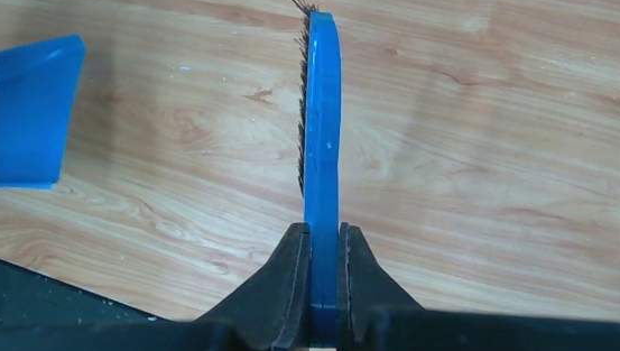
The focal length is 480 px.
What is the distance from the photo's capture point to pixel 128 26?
1.423ft

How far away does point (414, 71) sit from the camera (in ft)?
1.223

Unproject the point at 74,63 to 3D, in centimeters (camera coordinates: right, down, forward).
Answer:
(-18.5, -8.8, 38.3)

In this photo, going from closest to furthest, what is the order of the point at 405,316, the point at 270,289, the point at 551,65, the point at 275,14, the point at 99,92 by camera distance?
the point at 405,316 < the point at 270,289 < the point at 551,65 < the point at 275,14 < the point at 99,92

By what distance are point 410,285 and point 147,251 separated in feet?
0.737

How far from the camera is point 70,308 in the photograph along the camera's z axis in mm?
429

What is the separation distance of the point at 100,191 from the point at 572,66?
0.399 metres

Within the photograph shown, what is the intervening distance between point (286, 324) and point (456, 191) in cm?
30.9

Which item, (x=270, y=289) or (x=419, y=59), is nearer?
(x=270, y=289)

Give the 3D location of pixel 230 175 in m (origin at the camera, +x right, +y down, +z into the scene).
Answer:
(-0.066, 0.000, 0.403)

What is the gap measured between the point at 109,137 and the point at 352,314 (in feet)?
1.327

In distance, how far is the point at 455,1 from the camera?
1.207 feet

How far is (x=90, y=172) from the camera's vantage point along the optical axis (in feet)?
1.426

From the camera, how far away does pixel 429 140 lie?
14.46 inches

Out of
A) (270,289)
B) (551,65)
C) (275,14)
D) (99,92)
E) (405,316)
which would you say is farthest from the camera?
(99,92)

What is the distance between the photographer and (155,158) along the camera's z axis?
0.420 metres

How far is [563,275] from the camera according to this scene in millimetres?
340

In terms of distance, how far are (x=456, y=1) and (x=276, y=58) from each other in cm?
14.9

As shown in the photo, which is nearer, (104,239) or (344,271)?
(344,271)

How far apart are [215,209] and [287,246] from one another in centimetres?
29.5

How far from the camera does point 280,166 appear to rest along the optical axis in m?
0.394

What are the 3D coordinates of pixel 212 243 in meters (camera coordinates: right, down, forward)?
(-0.081, 0.057, 0.404)
